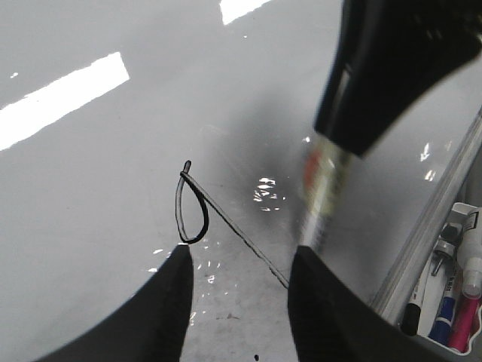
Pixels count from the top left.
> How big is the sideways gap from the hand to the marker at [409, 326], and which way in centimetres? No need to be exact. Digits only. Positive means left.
-17
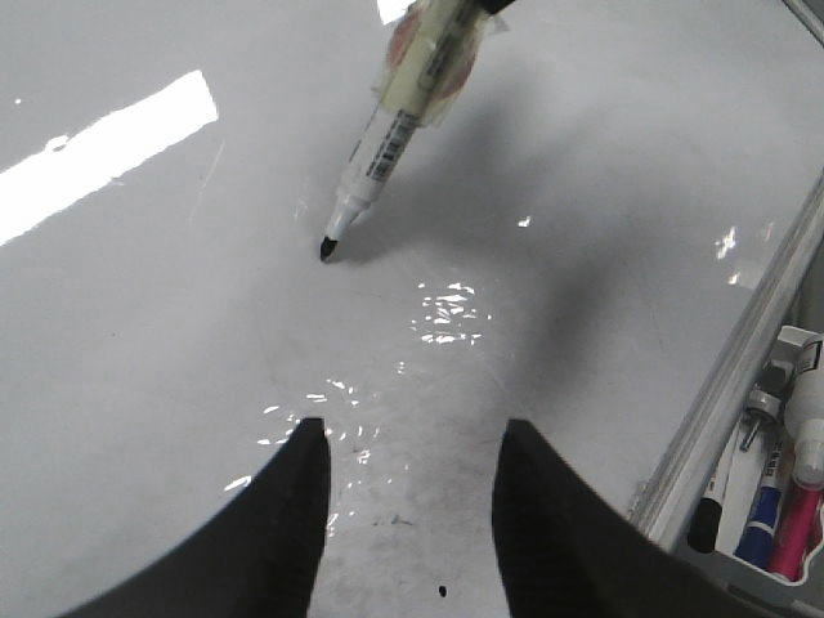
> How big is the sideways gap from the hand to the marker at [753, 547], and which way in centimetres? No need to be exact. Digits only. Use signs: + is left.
-21
